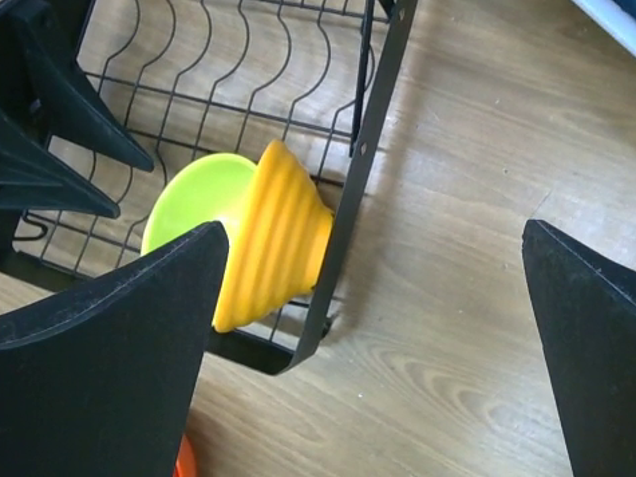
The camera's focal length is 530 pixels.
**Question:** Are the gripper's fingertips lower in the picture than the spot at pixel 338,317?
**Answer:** no

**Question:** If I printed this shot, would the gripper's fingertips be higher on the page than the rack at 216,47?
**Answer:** no

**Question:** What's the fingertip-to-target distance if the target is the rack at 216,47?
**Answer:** about 35 centimeters

